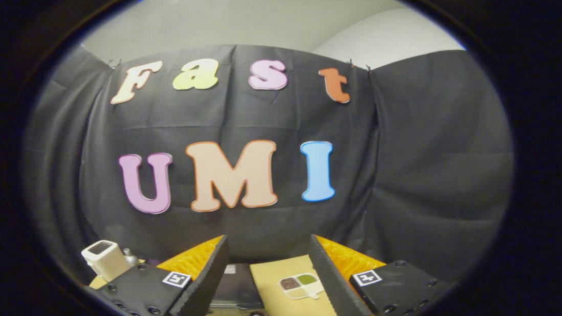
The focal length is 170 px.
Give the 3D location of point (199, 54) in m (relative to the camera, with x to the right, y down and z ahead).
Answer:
(-0.439, -0.683, 0.672)

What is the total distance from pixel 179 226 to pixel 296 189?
1.829 ft

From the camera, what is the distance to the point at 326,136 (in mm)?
817

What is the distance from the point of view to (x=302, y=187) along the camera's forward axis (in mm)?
742

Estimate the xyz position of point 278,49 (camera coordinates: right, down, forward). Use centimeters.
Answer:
(-0.3, -78.8, 83.3)

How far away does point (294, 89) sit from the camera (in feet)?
2.615

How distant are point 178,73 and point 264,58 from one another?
18.54 inches

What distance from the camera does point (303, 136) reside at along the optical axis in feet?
2.544

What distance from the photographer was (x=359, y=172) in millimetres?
859

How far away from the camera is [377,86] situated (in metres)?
0.950

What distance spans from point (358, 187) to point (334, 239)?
362 mm

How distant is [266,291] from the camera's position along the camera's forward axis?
418 millimetres

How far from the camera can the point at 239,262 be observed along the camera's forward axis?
0.627 m

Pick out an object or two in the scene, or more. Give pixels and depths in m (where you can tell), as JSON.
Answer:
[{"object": "toaster oven", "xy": [237, 297]}, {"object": "white appliance", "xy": [106, 259]}, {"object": "table", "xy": [270, 281], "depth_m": 0.490}, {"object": "divided plate", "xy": [301, 286], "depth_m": 0.440}]

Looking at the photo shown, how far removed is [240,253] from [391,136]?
1.089m

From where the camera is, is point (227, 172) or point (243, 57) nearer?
point (227, 172)

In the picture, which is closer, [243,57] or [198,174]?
[198,174]

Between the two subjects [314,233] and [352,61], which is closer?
[314,233]
